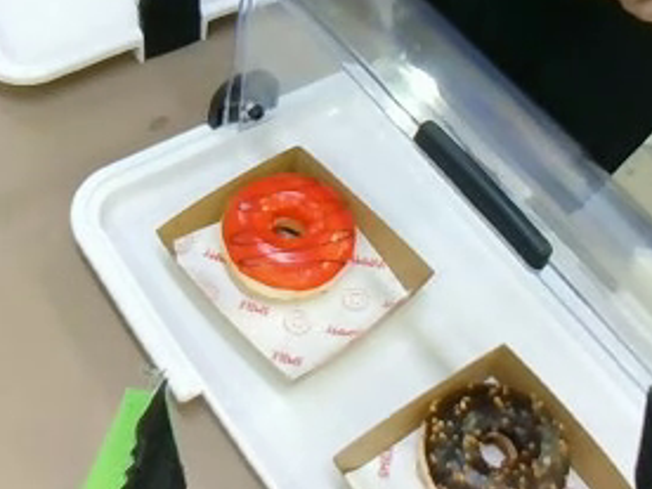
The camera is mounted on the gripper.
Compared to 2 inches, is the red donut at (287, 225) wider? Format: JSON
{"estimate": true}
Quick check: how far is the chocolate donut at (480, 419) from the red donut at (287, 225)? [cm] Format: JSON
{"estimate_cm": 18.1}
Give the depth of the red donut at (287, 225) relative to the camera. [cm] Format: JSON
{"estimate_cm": 57.1}
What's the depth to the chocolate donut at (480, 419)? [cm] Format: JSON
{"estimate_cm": 50.8}
